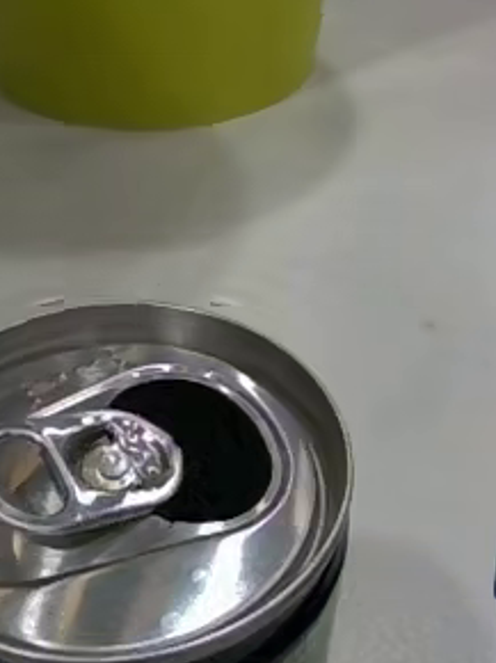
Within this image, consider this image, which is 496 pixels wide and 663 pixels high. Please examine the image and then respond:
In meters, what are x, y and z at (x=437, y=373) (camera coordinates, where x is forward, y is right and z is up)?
(0.265, 0.054, -0.012)

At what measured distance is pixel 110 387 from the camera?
10.9cm

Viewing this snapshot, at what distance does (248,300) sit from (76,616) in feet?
0.676

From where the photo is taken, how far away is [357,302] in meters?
0.290

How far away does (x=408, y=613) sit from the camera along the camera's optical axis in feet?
0.669

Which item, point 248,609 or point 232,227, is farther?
point 232,227

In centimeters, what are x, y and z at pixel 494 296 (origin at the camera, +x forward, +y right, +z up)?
(29.4, 7.8, 1.1)

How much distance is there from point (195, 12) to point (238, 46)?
0.085 ft

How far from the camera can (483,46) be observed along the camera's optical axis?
1.478 feet

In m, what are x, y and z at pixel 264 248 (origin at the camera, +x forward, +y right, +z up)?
(0.311, 0.005, 0.029)

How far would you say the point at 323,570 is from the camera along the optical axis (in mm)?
94

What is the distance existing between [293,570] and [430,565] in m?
0.131

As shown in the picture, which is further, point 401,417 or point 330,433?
point 401,417

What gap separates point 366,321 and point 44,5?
183mm

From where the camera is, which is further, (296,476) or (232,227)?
(232,227)

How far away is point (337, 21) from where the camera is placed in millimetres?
473

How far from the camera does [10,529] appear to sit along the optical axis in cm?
9.3

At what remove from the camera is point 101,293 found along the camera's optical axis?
0.949 ft

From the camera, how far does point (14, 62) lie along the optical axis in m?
0.378

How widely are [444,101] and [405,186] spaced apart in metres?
0.078

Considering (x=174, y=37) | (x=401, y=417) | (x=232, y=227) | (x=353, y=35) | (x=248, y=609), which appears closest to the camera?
(x=248, y=609)

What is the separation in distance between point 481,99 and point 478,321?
0.523 feet

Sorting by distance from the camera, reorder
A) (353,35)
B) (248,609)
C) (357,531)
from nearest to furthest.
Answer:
(248,609) → (357,531) → (353,35)
